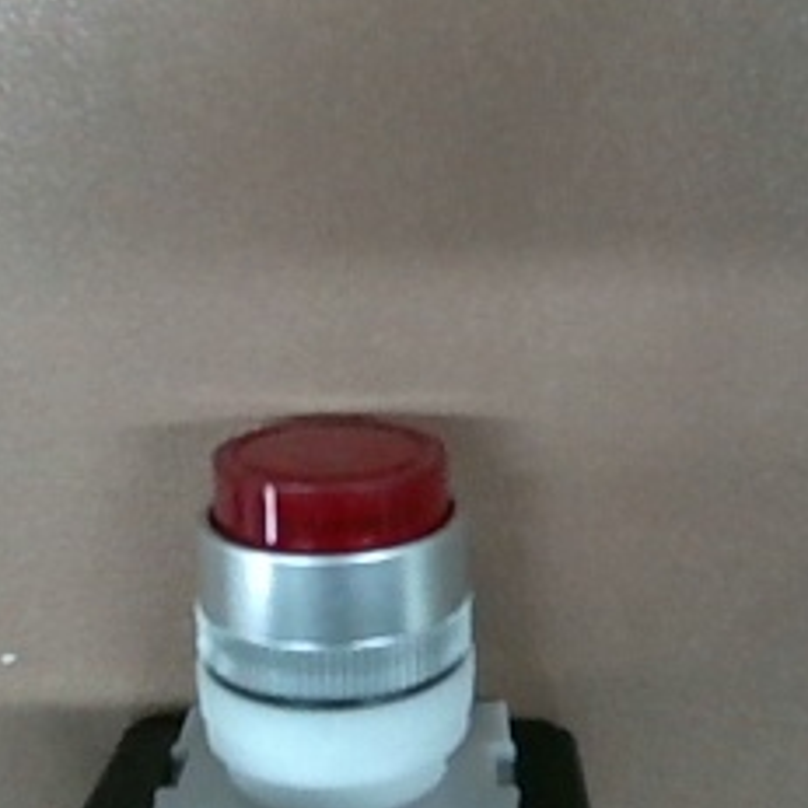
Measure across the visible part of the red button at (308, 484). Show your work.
Real size ~ 2.3 cm
Edges: (215, 484), (449, 484)
Apparent size = 449 - 215 = 234 px
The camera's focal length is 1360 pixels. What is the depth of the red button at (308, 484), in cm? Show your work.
Depth = focal length * real size / apparent size = 1360 * 2.3 / 234 = 13.4 cm
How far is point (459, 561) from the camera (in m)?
0.134
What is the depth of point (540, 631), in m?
0.155
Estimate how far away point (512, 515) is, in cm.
15.1
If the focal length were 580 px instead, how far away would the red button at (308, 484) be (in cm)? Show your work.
Depth = focal length * real size / apparent size = 580 * 2.3 / 234 = 5.7 cm
